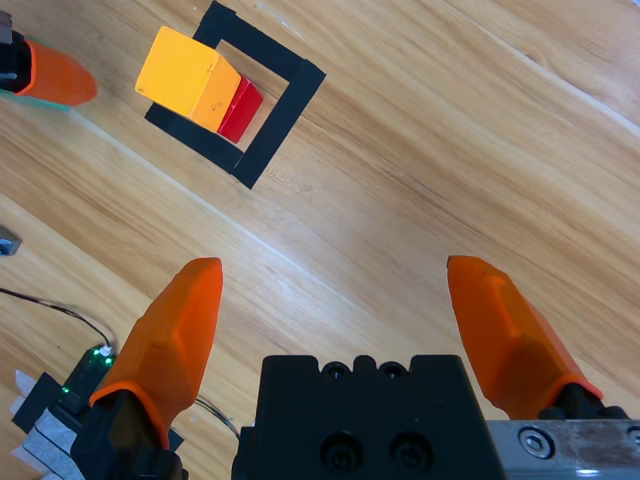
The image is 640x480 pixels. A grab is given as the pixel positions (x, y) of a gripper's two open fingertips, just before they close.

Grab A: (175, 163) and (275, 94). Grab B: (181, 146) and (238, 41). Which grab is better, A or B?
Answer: B

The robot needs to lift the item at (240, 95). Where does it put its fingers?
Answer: [[179, 141], [220, 38]]

